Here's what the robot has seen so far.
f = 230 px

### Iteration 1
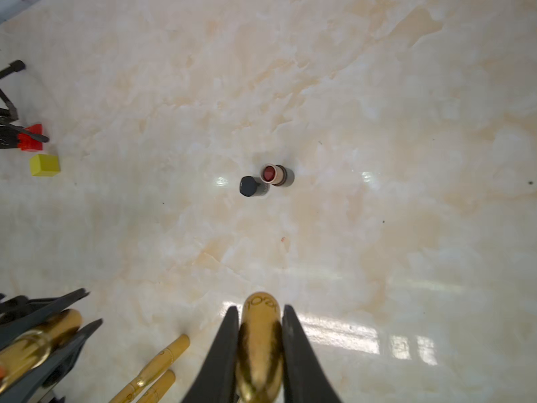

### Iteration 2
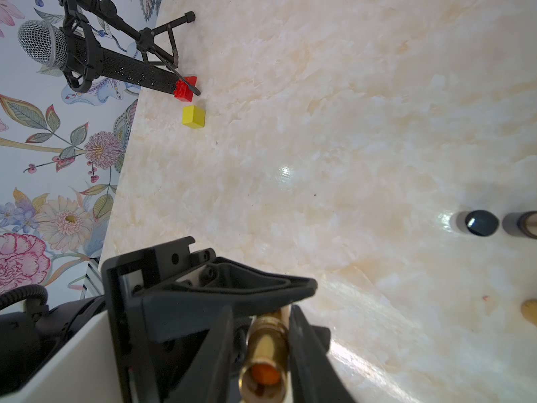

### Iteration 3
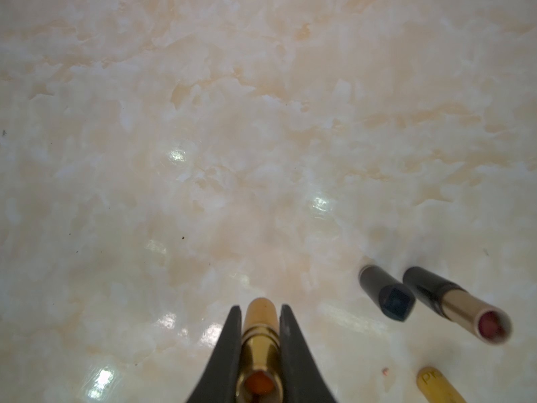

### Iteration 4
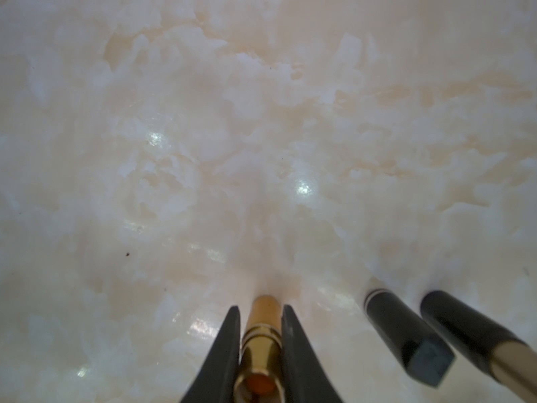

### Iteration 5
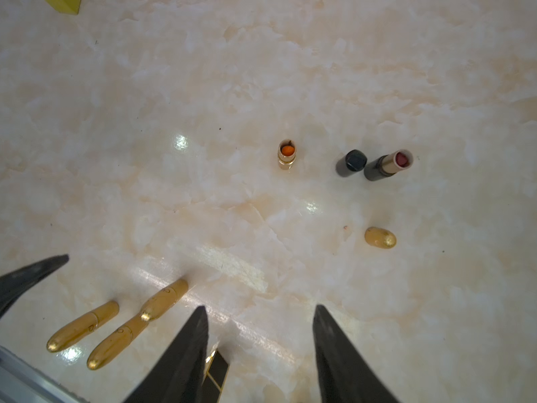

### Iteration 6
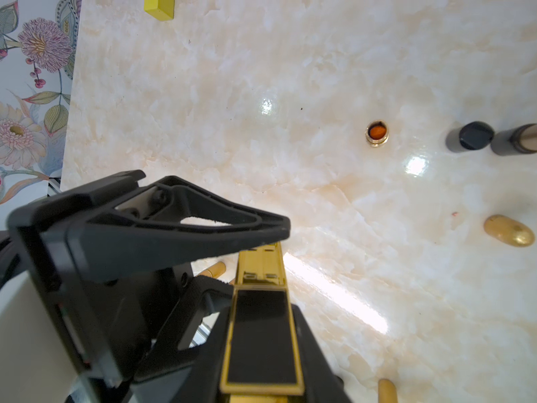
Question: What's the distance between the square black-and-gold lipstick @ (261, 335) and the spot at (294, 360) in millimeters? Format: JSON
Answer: {"result_mm": 13}

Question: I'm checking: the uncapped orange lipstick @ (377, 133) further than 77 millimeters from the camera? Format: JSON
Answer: {"result": true}

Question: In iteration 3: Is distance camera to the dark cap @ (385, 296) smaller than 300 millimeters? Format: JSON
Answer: {"result": true}

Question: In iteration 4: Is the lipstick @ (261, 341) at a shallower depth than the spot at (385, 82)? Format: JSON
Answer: {"result": true}

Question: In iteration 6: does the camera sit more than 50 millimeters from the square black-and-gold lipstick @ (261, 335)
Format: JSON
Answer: {"result": true}

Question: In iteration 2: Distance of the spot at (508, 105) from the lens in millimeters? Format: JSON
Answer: {"result_mm": 212}

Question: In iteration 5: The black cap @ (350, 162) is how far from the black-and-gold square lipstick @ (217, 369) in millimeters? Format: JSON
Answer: {"result_mm": 237}

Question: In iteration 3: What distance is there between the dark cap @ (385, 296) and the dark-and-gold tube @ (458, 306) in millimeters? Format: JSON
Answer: {"result_mm": 34}

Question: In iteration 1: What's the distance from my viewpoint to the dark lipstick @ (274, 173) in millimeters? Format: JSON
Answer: {"result_mm": 200}

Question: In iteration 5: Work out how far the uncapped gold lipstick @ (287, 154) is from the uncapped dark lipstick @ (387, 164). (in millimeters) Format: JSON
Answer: {"result_mm": 92}

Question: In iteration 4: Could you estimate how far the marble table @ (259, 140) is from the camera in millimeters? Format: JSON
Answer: {"result_mm": 129}

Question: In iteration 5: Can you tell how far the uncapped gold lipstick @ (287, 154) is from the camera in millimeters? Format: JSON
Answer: {"result_mm": 208}

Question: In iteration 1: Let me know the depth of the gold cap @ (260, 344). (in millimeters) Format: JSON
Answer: {"result_mm": 77}

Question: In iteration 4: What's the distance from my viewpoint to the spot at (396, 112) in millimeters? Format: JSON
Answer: {"result_mm": 128}

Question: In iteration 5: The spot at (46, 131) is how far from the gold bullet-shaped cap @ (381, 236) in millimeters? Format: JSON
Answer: {"result_mm": 419}

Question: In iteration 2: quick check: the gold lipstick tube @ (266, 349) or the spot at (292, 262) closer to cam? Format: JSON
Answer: {"result": "gold lipstick tube @ (266, 349)"}

